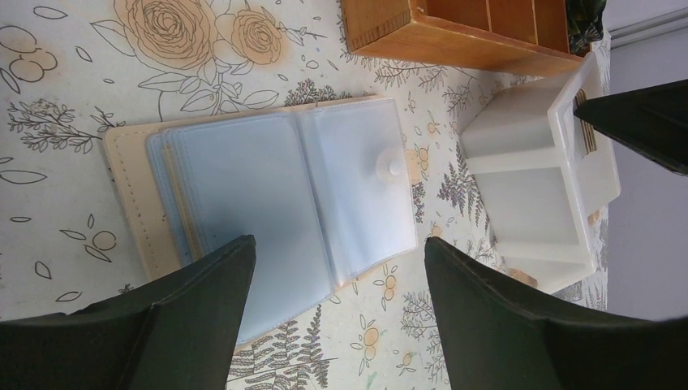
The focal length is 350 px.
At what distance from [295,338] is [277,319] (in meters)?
0.027

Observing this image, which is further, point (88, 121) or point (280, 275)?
point (280, 275)

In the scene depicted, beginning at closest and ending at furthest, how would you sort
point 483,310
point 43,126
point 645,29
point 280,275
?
point 483,310, point 43,126, point 280,275, point 645,29

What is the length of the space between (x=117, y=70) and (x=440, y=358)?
272 millimetres

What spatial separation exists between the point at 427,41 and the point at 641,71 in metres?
0.711

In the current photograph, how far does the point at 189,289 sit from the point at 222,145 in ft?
0.246

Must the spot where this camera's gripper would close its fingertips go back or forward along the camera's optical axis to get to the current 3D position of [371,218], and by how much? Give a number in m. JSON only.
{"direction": "forward", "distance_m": 0.054}

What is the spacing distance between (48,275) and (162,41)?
0.323 feet

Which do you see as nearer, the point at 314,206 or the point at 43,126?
the point at 43,126

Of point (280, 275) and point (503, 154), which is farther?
point (503, 154)

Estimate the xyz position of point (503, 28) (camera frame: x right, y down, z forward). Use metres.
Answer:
(0.137, -0.147, 0.300)

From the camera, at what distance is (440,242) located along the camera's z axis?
133 mm

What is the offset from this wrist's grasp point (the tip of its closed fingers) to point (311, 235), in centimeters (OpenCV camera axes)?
(-1.5, -0.1, 2.5)

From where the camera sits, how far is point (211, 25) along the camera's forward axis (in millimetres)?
157

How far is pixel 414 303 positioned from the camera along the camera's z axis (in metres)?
0.248

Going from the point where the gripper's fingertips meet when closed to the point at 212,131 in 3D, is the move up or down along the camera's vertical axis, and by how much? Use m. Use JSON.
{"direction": "up", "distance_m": 0.046}

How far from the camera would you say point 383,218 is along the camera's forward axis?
20.8 centimetres

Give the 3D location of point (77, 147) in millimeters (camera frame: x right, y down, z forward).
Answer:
(-96, -18, 124)

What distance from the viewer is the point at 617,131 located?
9.81 inches

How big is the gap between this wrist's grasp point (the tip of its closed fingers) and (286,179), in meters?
0.041

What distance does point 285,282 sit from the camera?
16.5cm

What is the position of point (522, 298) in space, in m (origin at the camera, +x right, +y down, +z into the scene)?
(0.042, 0.023, 0.081)

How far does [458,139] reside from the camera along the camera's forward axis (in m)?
0.292

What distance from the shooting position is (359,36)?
0.666 feet

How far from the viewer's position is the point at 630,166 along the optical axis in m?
0.642

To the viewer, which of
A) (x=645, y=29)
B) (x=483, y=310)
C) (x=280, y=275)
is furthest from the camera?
(x=645, y=29)

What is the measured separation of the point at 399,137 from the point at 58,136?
0.164 metres
